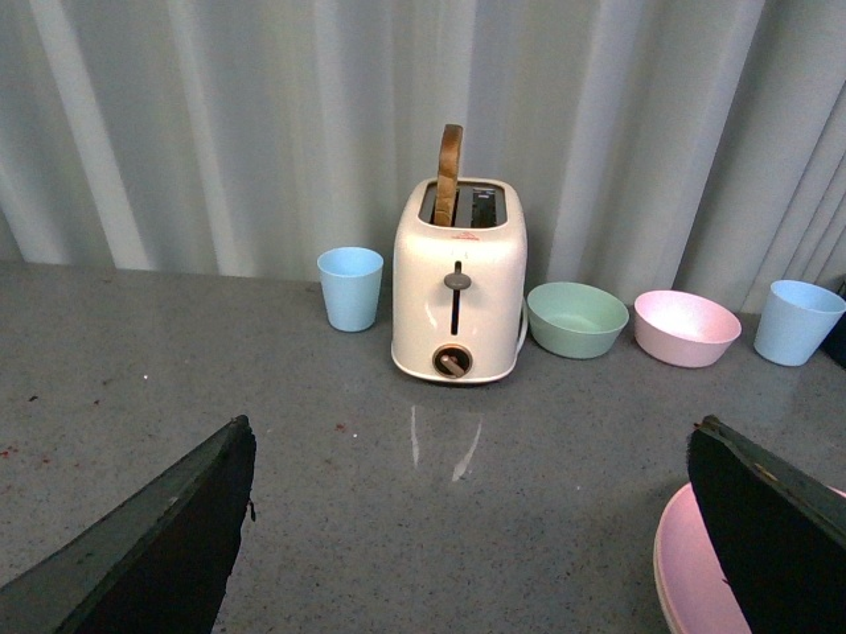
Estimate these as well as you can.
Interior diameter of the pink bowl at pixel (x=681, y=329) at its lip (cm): 11.1
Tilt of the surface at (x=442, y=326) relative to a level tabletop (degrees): 89
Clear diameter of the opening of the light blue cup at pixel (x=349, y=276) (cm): 7.3
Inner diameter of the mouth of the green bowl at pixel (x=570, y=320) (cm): 12.1
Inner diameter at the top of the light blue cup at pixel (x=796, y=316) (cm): 7.1
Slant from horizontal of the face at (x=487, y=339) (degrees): 88
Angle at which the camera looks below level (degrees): 30
